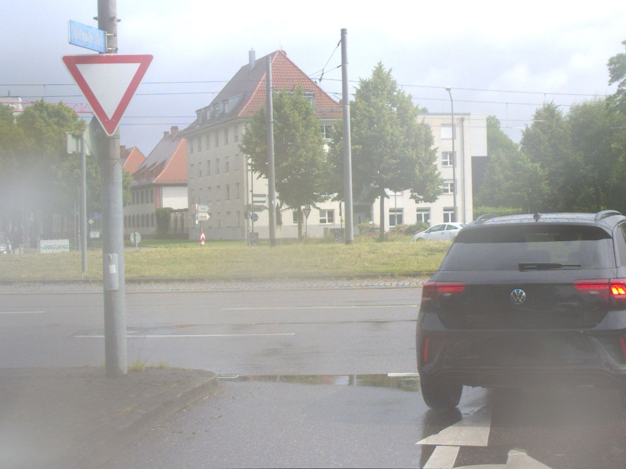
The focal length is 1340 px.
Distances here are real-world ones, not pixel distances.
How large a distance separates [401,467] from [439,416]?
207 cm

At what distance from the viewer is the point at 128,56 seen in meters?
12.3

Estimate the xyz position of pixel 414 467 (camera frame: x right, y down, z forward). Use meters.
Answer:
(0.74, 1.68, 9.71)

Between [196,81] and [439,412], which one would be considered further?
[196,81]

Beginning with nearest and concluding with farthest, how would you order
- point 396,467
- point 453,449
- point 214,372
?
point 453,449
point 396,467
point 214,372

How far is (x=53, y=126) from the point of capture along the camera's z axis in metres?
12.0

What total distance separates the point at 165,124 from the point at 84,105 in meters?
0.82

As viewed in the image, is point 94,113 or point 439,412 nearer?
point 439,412

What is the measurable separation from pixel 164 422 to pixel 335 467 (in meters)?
2.03

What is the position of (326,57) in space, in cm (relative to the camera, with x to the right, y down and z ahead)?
(12, -158, 1203)

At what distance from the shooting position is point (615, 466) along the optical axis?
8.92m

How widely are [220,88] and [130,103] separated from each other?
2.67 ft

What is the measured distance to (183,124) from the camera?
12118 mm

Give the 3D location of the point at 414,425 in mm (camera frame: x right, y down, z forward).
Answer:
(741, 1388, 9781)

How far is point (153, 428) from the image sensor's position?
964 centimetres

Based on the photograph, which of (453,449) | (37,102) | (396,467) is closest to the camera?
(453,449)

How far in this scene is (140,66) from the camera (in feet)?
39.6

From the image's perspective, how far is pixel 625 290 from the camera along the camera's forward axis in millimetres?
9376

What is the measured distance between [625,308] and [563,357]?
1.83ft

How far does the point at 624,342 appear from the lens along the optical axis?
936 centimetres

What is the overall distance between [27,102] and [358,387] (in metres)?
4.24

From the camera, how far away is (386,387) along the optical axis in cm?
984

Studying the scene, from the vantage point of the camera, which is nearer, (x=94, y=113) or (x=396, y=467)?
(x=396, y=467)
